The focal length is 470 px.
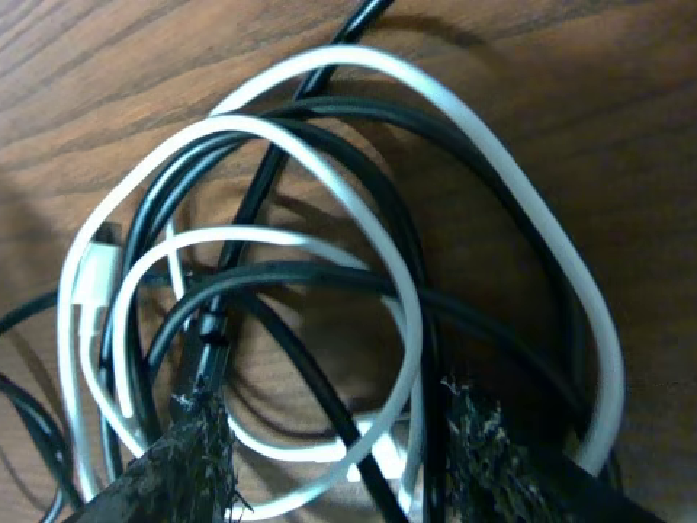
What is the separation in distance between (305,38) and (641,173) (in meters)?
0.074

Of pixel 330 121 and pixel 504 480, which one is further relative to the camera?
pixel 330 121

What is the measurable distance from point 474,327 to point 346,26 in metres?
0.067

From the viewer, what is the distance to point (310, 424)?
11.8cm

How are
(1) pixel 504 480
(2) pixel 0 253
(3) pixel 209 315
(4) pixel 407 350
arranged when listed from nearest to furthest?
(1) pixel 504 480, (4) pixel 407 350, (3) pixel 209 315, (2) pixel 0 253

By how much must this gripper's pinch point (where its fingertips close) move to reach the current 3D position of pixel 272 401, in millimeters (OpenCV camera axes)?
(-15, 2, 28)

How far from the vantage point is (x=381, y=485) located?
3.86 inches

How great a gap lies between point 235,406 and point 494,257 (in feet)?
0.264

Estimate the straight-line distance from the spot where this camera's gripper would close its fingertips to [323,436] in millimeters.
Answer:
24

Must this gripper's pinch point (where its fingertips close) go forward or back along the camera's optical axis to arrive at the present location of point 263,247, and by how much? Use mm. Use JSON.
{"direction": "forward", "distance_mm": 23}

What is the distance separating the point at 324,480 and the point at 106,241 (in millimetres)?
94

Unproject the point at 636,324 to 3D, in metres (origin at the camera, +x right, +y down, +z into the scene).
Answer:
(0.050, 0.011, 0.084)

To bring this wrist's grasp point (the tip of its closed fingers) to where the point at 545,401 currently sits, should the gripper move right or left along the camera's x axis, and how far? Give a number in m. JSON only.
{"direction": "right", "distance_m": 0.042}

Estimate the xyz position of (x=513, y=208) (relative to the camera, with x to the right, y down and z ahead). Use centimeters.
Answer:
(3.0, -1.0, 8.8)

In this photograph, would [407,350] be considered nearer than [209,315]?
Yes

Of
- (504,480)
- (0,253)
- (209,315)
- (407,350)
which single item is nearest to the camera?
(504,480)

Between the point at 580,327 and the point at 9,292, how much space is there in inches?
7.80

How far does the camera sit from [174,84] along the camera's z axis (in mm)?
127

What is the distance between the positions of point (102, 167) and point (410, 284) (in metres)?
0.111

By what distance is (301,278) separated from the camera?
97 millimetres

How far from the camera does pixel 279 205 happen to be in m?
0.115

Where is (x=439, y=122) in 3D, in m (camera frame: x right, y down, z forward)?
(0.017, -0.027, 0.092)

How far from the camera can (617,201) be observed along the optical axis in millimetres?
83

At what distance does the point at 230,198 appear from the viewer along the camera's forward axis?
0.122 m

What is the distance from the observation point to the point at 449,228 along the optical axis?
9.7 centimetres

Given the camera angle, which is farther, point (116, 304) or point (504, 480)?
point (116, 304)

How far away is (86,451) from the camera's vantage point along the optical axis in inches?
5.48
